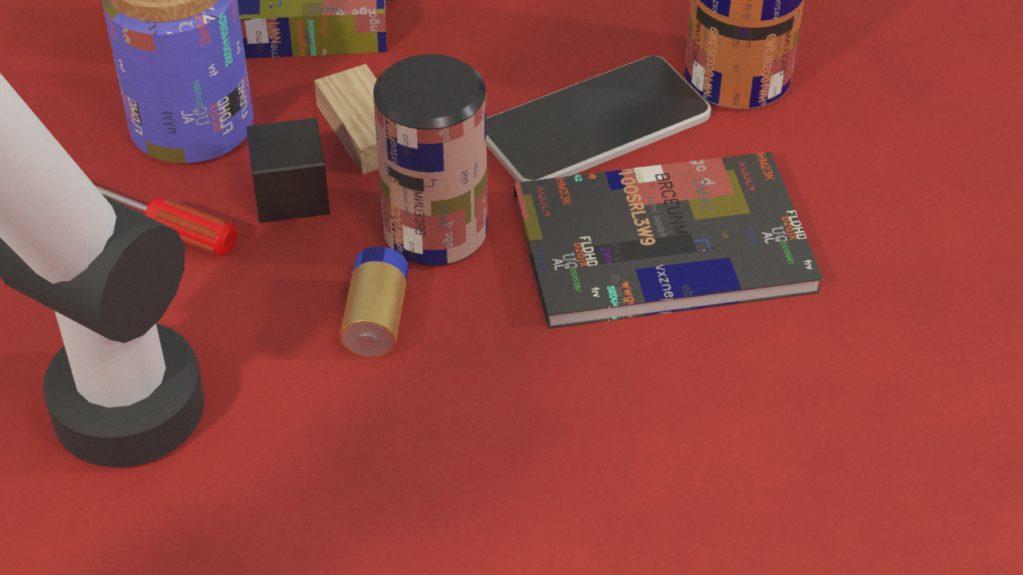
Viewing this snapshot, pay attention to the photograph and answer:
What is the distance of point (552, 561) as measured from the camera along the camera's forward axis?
934 mm

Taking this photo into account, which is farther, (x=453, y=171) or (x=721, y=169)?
(x=721, y=169)

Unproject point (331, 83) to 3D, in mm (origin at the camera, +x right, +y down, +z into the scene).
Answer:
(-121, -137, 1168)

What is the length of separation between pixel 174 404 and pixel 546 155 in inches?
12.34

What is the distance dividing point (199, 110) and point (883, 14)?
1.632 feet

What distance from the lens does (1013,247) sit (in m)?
1.095

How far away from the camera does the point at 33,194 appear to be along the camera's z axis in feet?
2.654

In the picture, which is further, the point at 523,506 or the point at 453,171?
the point at 453,171

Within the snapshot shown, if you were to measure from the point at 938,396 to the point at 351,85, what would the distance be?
1.433ft

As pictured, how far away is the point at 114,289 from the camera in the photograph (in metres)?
0.876

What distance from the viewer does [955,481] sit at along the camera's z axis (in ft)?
3.185

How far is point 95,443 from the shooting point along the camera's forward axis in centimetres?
95.7

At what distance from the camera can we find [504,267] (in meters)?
1.082

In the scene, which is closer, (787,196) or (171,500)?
(171,500)

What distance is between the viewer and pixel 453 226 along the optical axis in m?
1.056

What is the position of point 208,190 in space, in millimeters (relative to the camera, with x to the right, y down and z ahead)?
(-197, -63, 1129)

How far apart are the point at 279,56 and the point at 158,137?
13.3 cm
